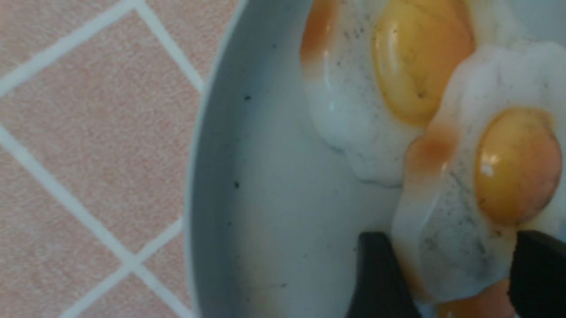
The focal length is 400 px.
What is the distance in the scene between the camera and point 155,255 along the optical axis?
0.352ft

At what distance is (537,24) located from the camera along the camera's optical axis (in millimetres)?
132

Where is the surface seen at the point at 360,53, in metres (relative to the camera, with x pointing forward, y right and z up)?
(0.109, 0.019, 0.031)

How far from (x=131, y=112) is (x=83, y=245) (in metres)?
0.035

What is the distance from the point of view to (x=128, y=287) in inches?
4.15

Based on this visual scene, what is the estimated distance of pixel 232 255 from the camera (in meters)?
0.103

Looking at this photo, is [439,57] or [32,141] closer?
[32,141]

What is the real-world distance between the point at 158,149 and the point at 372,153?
2.30 inches

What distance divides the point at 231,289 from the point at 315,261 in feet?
0.087

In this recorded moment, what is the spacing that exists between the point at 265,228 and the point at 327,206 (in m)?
0.020

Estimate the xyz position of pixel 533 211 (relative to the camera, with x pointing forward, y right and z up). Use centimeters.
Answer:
(11.9, 7.1, -1.3)

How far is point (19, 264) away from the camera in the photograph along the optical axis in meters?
0.094

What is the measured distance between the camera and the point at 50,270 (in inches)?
3.82

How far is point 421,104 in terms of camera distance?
0.114 metres

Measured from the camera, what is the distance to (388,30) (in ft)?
0.362

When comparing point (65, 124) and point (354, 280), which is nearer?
point (65, 124)

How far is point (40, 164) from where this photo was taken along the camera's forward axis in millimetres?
94

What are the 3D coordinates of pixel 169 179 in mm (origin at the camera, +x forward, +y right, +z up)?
(106, -32, -4)

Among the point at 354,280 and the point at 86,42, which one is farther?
the point at 354,280

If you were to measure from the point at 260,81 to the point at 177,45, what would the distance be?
24 millimetres

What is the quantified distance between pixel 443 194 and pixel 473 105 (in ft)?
0.086
